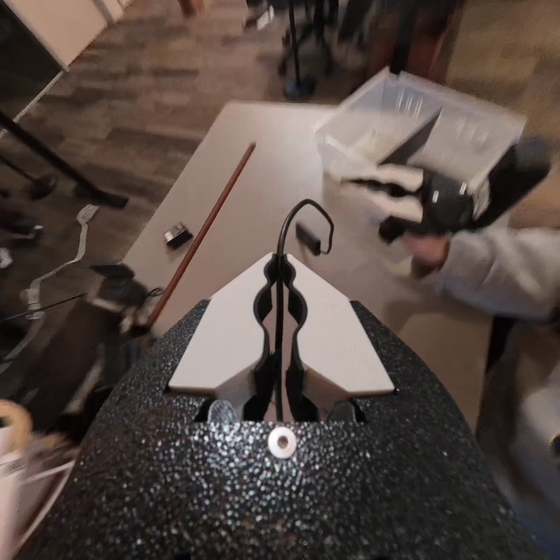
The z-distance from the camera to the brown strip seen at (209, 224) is 56.9 centimeters.
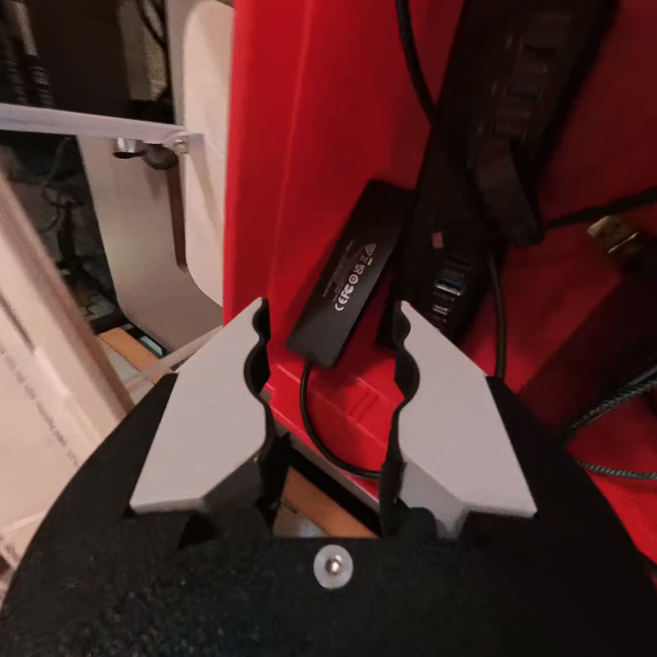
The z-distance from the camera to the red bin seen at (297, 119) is 13.1 centimeters.
